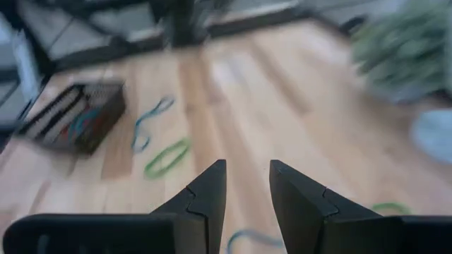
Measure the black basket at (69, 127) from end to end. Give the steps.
Real size ~ 14.8 cm
Opposite edges: (47, 147), (122, 85)
Size in the image = sqrt((122 - 47)**2 + (147 - 85)**2) = 97 px
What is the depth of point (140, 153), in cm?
35.0
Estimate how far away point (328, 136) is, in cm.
33.2
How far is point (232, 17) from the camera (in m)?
0.70
